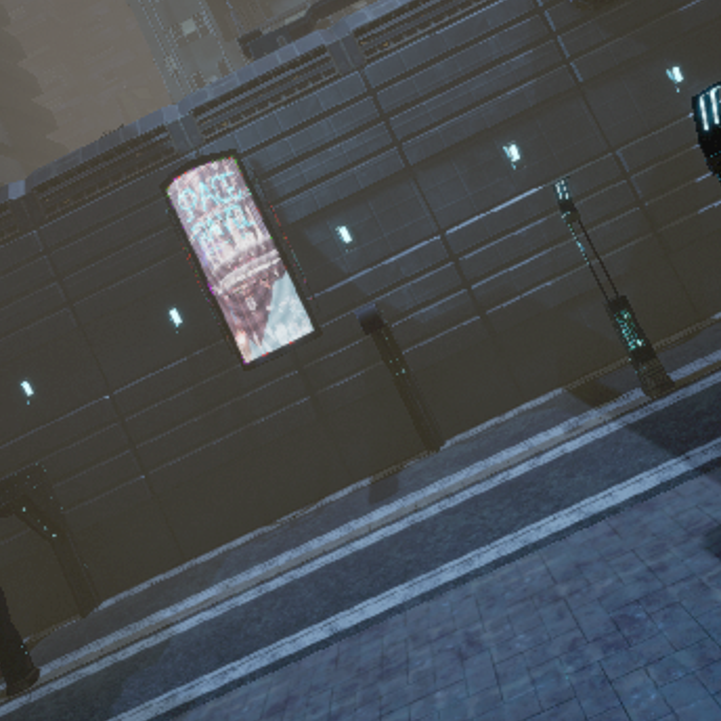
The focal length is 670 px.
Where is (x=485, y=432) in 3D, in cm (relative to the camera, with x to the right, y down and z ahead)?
(369, 196, 2069)

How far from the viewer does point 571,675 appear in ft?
29.1

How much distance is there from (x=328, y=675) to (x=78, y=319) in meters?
14.9

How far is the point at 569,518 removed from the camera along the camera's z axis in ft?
42.0

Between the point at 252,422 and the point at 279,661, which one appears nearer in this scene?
the point at 279,661

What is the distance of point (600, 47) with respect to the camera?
2022 centimetres

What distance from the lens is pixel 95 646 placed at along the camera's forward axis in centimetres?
1889

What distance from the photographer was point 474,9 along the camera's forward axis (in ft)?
67.9

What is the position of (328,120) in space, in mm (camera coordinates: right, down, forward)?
(-1056, -7863, 20792)

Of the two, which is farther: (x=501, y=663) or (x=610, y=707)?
(x=501, y=663)

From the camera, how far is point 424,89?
20536 millimetres

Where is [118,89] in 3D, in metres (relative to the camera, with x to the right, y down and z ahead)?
(-25.63, -28.80, 66.52)

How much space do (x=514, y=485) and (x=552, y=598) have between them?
5043mm

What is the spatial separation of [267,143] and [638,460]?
14.3m

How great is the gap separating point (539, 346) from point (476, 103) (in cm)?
802

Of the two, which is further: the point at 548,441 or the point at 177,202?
the point at 177,202

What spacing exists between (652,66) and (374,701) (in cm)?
1955

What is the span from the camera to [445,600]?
1215 centimetres

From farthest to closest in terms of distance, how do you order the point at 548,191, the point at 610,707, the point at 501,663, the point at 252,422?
the point at 252,422, the point at 548,191, the point at 501,663, the point at 610,707

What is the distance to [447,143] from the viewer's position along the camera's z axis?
20708 mm

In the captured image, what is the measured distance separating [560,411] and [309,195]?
998 centimetres

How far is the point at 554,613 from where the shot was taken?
405 inches

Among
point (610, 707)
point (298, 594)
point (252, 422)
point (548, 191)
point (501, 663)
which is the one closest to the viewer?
point (610, 707)
